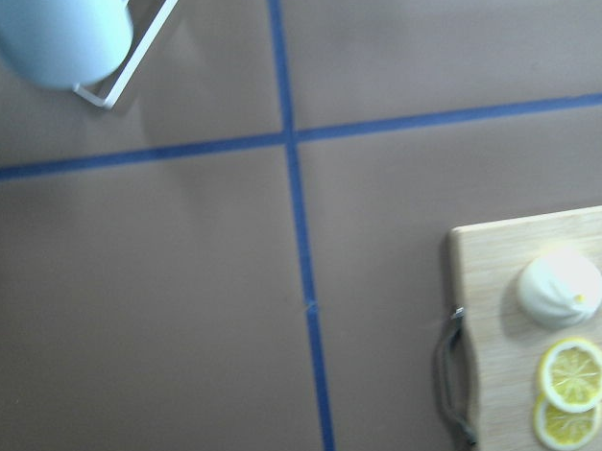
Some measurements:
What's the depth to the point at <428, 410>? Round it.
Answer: 37 cm.
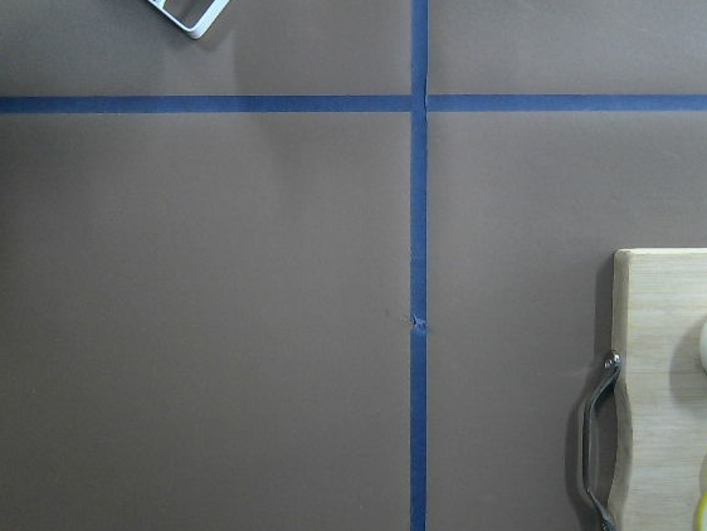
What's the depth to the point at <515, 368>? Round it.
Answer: 36 cm.
